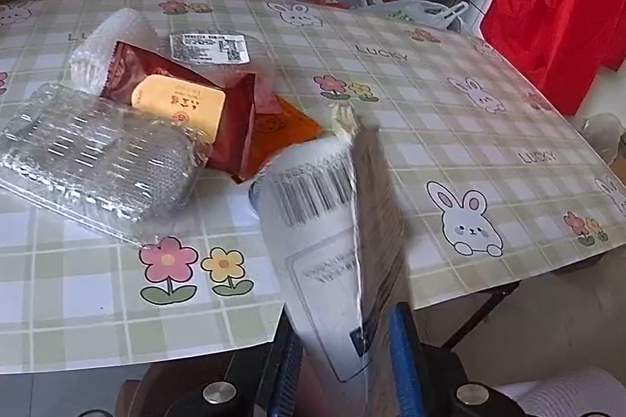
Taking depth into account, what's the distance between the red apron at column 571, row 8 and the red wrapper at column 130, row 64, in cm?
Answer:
88.8
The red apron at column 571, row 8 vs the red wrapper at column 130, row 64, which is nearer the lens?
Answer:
red wrapper
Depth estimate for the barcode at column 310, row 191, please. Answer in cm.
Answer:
10.6
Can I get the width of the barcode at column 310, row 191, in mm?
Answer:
13
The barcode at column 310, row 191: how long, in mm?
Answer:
19
